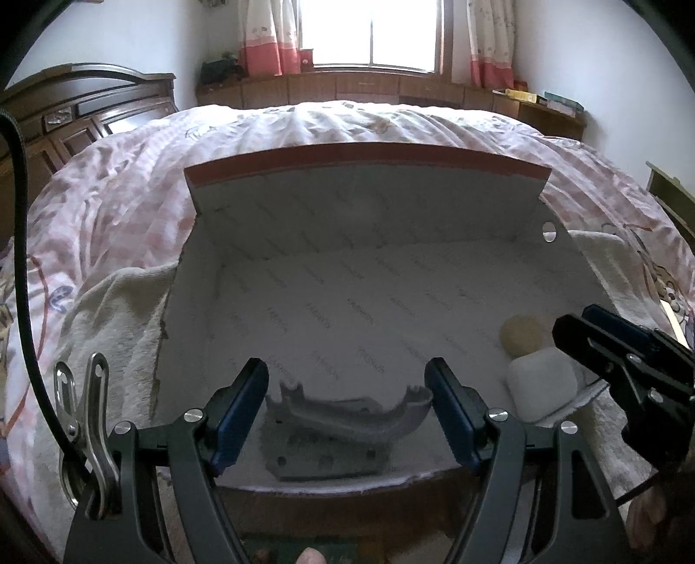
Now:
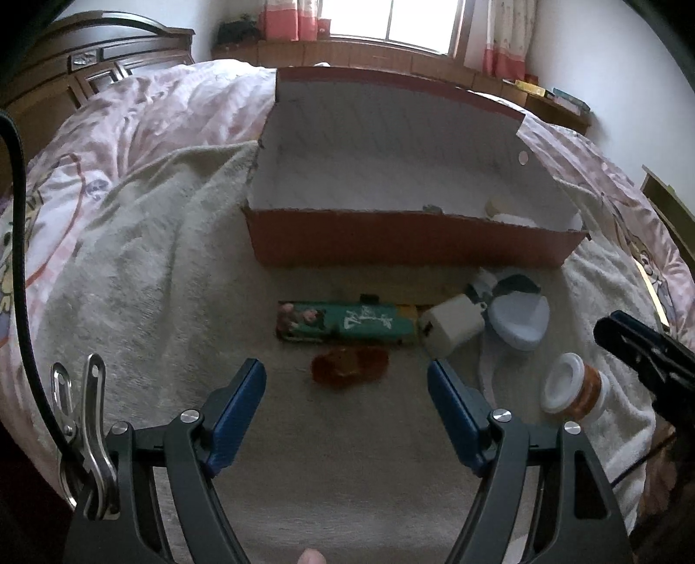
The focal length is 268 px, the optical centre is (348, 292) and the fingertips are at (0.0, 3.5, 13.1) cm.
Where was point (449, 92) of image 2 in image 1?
[446, 156]
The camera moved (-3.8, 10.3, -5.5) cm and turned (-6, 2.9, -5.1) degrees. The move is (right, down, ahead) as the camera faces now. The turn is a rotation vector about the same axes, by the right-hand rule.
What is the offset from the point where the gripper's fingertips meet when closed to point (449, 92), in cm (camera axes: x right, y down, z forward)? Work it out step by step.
Same point in image 1: (446, 156)
Lens distortion: too large to triangulate
Depth ≈ 20.1 cm
Right of the camera ≈ 10.4 cm
Down from the camera ≈ -20.4 cm
From the fingertips = (right, down, depth) − fingertips = (10.4, -20.4, 20.1) − (0.0, 3.5, 13.1) = (10.4, -23.9, 7.0) cm
Would closing now pinch that exact spot? no
